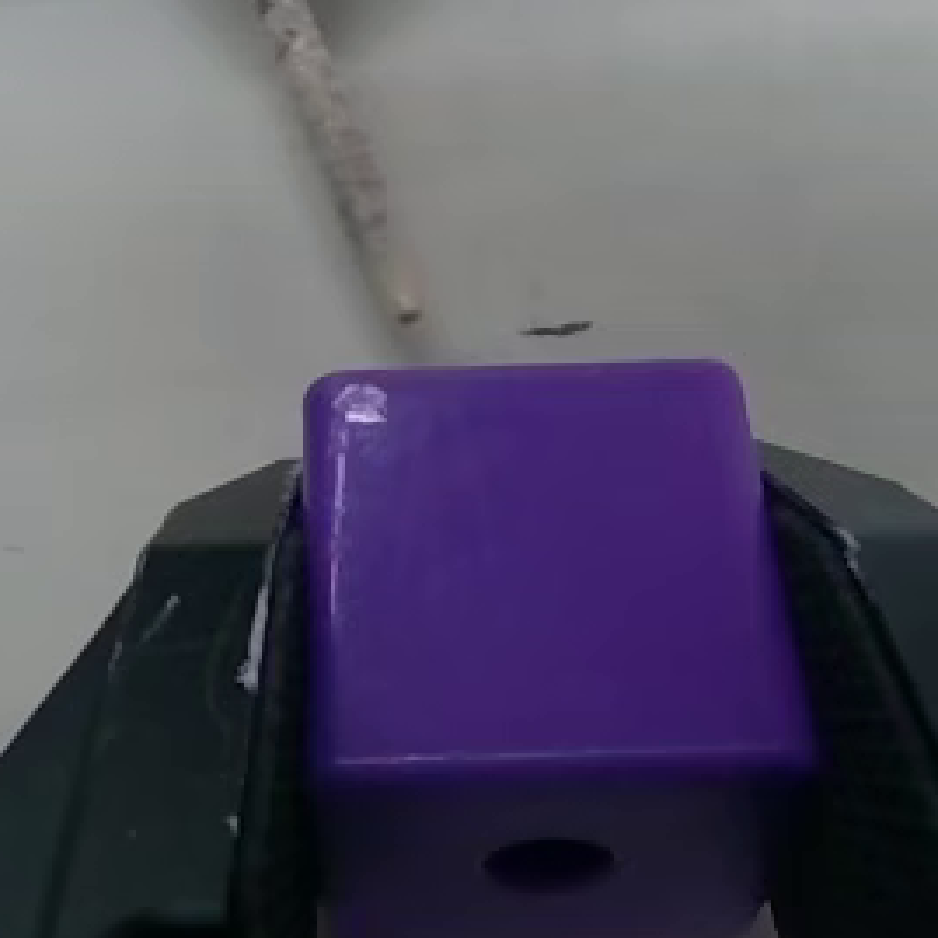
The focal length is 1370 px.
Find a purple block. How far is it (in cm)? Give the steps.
Pixel: (563, 727)
Opposite edges: (312, 668), (793, 654)
Apparent size = sqrt((793 - 312)^2 + (668 - 654)^2) = 481 px
True size: about 2.7 cm
Distance = focal length * true size / apparent size = 1370 * 2.7 / 481 = 7.7 cm
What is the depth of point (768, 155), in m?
0.137
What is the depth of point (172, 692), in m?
0.068
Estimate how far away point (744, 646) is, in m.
0.076
